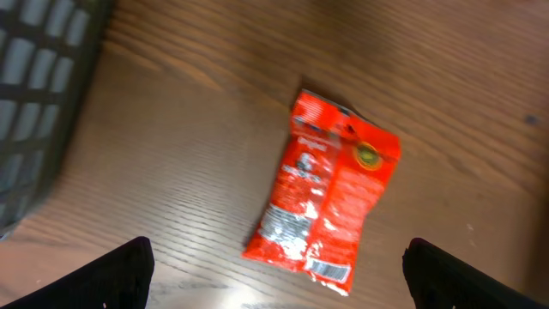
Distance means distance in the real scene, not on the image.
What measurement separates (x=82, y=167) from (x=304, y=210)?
0.693 ft

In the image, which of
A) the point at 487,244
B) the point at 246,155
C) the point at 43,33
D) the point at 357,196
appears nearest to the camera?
the point at 43,33

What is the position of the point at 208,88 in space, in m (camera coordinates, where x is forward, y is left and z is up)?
(0.265, 0.064, 0.063)

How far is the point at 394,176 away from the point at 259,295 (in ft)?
0.605

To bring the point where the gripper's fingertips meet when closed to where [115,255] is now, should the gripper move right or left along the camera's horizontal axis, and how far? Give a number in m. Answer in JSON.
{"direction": "left", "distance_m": 0.046}

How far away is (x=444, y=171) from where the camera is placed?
0.955 feet

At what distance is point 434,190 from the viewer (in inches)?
11.47

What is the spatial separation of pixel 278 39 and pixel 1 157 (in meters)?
0.227

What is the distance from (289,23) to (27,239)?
1.059 ft

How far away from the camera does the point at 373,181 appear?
0.253 metres

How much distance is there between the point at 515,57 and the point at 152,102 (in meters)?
0.373

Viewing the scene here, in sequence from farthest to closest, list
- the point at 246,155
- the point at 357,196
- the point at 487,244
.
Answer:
the point at 487,244 → the point at 246,155 → the point at 357,196

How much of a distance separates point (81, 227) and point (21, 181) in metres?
0.080

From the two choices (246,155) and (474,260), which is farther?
(474,260)

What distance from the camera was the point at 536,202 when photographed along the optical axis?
30.2 centimetres

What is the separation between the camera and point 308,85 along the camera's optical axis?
10.75 inches

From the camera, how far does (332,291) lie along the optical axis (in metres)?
0.290

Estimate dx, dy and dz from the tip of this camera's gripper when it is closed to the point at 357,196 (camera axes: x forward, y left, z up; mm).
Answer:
(154, -73, -4)

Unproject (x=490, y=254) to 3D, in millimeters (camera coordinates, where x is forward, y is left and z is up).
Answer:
(302, -234, -109)

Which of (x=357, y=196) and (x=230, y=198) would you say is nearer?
(x=357, y=196)

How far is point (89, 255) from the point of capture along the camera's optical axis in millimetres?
266

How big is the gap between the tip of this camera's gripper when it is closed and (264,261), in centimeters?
17.6

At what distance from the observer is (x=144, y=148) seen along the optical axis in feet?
0.865

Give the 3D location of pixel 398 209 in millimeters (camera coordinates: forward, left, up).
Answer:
(290, -127, -57)

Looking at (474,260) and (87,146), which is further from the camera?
(474,260)

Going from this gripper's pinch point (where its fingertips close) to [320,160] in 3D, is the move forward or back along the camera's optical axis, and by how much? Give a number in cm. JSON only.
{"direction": "forward", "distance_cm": 15.1}

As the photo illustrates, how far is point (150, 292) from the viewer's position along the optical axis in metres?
0.274
